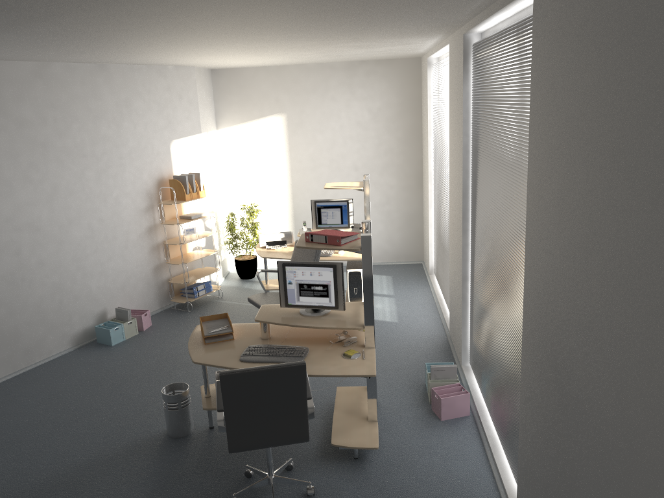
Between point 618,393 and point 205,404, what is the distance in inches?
127

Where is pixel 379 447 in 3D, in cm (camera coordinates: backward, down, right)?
(-421, 145, 35)

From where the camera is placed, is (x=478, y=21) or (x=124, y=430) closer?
(x=478, y=21)

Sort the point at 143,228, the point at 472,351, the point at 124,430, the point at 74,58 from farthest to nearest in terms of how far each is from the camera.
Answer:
the point at 143,228 → the point at 74,58 → the point at 472,351 → the point at 124,430

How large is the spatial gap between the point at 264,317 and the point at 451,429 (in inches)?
65.6

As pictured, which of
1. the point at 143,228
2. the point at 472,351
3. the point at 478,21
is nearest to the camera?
the point at 478,21

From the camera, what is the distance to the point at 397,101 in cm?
821

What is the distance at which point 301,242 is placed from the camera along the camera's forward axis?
4.22 meters

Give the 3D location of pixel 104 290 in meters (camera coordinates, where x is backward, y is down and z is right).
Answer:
(-6.55, 0.48, -2.59)

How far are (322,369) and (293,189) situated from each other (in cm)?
508

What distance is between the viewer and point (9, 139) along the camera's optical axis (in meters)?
5.47

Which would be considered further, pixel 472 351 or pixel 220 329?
pixel 472 351

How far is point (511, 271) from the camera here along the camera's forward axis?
3539 mm

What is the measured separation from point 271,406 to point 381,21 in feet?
8.86

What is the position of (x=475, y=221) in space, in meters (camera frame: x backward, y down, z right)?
(-4.70, -0.23, 1.17)

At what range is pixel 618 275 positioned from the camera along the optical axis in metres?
1.84

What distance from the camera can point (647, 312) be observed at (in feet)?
5.43

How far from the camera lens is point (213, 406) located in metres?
4.35

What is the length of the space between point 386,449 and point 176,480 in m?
1.50

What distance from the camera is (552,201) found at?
2488 millimetres

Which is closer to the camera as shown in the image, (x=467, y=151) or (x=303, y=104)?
(x=467, y=151)

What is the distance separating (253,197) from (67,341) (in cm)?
348

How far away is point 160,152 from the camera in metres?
7.10
